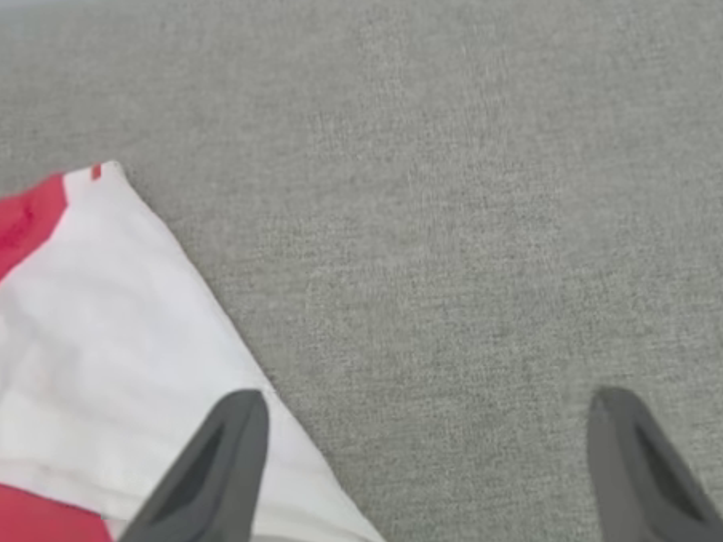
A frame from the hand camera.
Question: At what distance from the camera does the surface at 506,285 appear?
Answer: 0.236m.

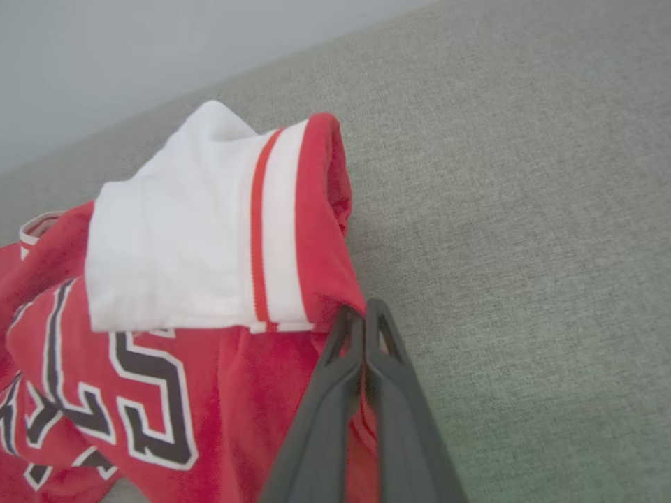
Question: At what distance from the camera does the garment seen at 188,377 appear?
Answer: 0.117m.

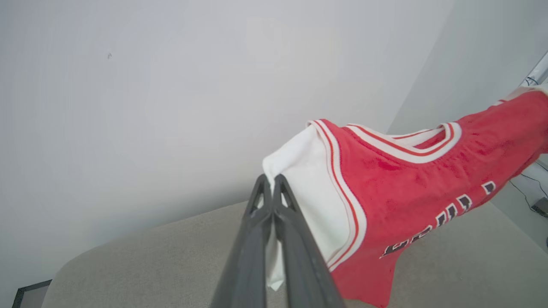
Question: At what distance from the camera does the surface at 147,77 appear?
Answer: 0.372m.

